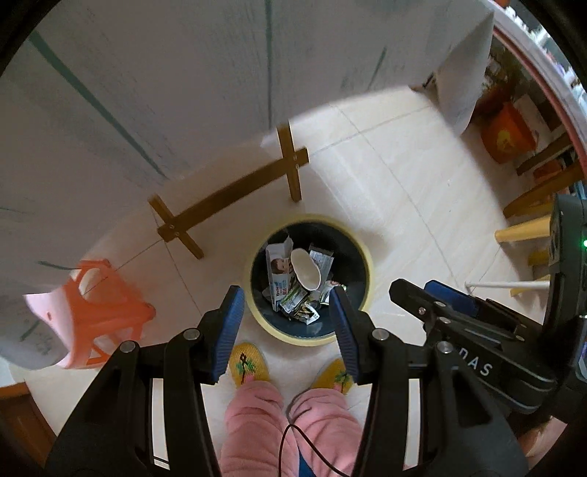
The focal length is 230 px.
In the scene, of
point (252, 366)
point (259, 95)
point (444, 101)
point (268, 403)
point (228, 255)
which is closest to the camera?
point (259, 95)

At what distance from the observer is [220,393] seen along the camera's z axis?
1.896 feet

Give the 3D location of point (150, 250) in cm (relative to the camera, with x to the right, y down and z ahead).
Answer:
(-46.1, 6.0, 66.8)

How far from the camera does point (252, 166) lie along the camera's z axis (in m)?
0.77

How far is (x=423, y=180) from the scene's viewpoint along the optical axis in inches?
31.47

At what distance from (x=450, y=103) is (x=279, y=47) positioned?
12.44 inches

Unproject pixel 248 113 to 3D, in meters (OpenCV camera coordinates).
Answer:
(-0.023, -0.070, 0.118)

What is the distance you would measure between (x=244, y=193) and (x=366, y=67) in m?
0.45

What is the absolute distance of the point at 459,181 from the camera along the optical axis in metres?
0.83

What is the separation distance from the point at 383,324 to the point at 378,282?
144 mm

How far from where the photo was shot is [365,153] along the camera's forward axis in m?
0.80

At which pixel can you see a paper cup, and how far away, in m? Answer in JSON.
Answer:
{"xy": [306, 269], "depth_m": 0.497}

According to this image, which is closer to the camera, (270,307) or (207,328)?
(207,328)

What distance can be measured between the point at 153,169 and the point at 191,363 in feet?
0.34

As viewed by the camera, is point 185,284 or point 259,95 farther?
point 185,284

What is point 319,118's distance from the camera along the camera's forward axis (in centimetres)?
81.7

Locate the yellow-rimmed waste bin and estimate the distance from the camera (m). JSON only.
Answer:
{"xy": [365, 258], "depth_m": 0.397}

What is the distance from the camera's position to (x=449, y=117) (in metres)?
0.25

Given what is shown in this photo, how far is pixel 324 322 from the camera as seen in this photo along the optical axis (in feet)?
1.67
